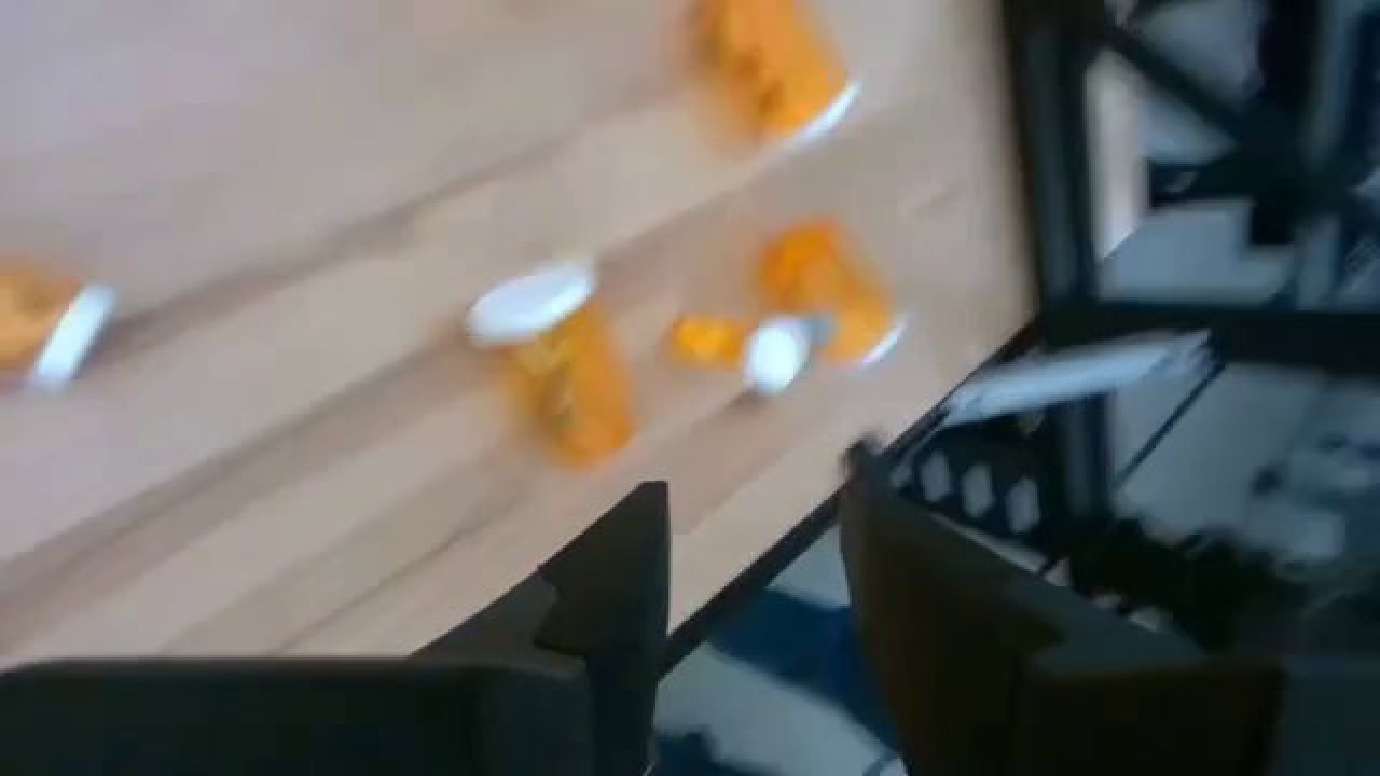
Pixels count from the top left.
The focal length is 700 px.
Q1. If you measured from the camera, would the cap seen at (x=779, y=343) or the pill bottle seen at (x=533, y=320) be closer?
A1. It looks like the pill bottle is nearer.

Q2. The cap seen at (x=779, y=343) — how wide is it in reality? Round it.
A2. Looks like 3 centimeters.

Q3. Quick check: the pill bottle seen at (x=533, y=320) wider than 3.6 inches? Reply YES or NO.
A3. NO

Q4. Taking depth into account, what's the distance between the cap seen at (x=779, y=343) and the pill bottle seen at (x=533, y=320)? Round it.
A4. Best guess: 9 centimeters.

